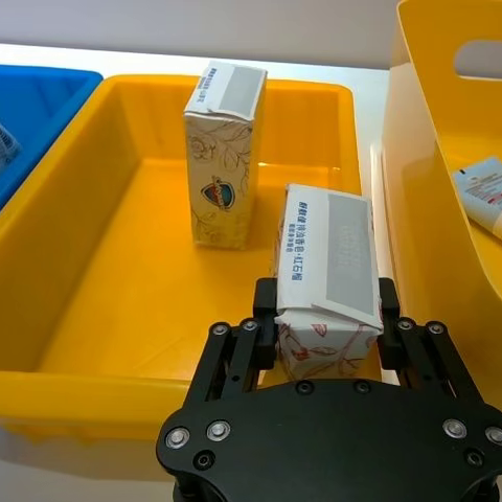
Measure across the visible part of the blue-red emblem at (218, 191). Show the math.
Actual size ≈ 1.7 cm
Edges: (208, 185), (234, 201)
Size in the image = sqrt((234 - 208)^2 + (201 - 185)^2) = 31 px
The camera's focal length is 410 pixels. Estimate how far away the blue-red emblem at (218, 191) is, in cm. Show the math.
Depth = focal length * actual size / size in the image = 410 * 1.7 / 31 = 22.5 cm
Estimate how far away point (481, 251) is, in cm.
27.8
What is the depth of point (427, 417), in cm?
10.7
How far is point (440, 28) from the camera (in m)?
0.28
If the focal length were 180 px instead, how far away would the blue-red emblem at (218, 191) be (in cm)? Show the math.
Depth = focal length * actual size / size in the image = 180 * 1.7 / 31 = 9.9 cm
